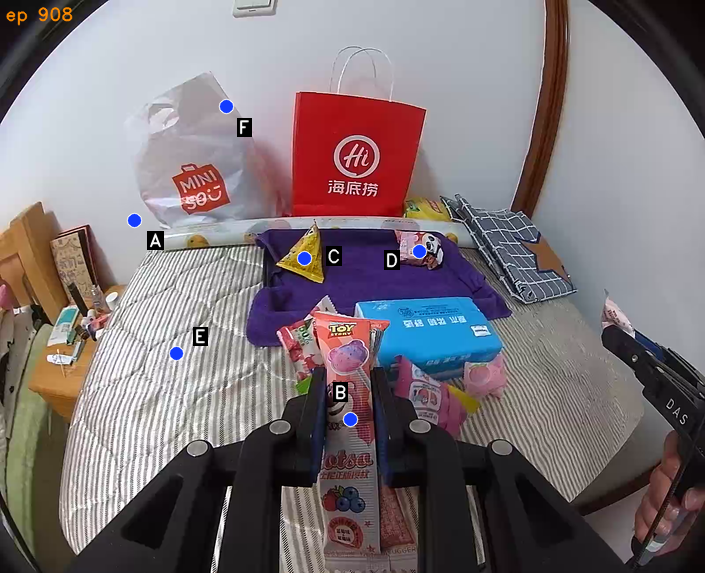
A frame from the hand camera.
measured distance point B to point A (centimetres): 71.3
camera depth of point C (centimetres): 38.1
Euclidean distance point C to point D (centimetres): 19.0
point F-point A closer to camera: point F
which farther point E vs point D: point D
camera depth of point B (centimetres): 9.6
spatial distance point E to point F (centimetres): 36.8
